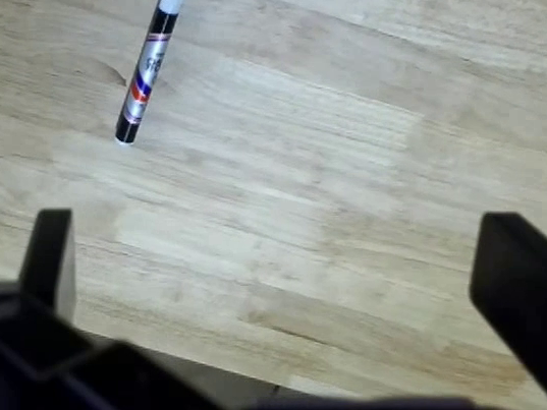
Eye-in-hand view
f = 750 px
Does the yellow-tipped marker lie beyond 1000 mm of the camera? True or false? I can't see the yellow-tipped marker here.
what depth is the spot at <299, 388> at Roughly 771 mm.
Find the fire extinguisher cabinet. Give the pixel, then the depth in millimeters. I don't see a fire extinguisher cabinet.
